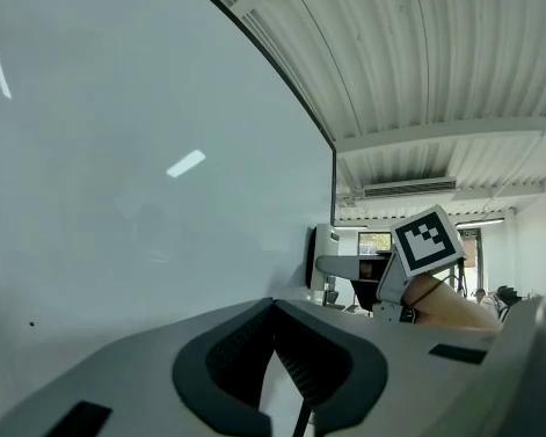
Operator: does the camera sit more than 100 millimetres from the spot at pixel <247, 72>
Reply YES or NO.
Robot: YES
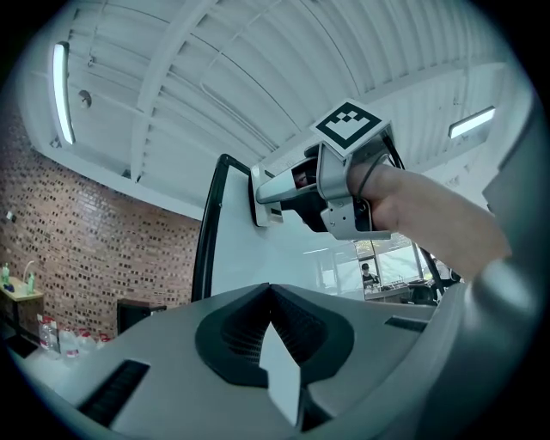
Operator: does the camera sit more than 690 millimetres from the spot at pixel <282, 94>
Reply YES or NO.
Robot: YES
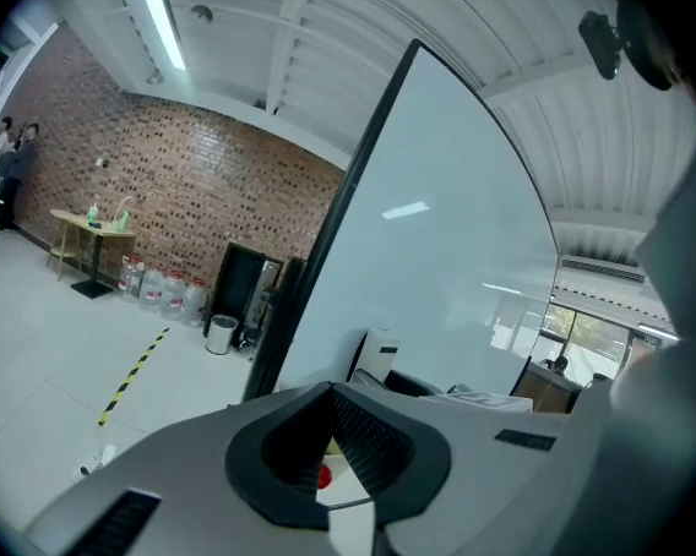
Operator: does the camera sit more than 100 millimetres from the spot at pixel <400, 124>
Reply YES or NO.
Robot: YES
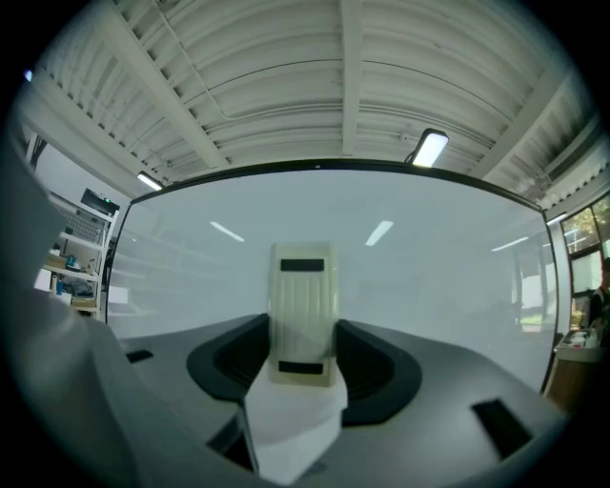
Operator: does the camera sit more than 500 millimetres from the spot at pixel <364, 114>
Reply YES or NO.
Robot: YES
